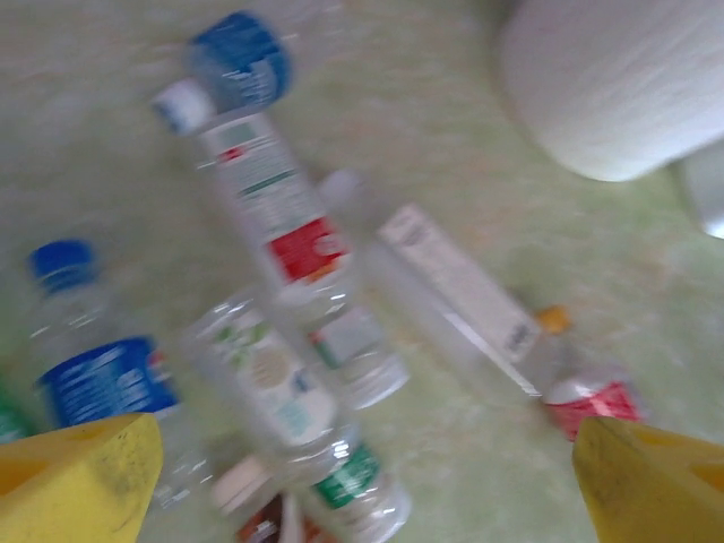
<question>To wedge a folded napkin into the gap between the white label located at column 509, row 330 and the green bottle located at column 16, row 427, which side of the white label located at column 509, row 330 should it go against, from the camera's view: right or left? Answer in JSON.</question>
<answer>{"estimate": "left"}</answer>
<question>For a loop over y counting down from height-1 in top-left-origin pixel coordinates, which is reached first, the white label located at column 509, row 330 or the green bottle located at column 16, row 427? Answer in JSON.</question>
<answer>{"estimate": "the green bottle"}</answer>
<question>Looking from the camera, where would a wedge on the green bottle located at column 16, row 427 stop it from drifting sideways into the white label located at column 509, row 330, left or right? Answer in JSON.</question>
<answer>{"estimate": "right"}</answer>
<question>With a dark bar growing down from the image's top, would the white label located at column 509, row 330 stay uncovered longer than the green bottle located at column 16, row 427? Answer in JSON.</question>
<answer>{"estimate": "no"}</answer>
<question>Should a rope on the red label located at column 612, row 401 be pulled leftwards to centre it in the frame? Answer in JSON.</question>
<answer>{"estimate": "yes"}</answer>
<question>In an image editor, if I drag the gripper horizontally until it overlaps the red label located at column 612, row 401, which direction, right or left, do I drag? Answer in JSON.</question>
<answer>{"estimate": "right"}</answer>
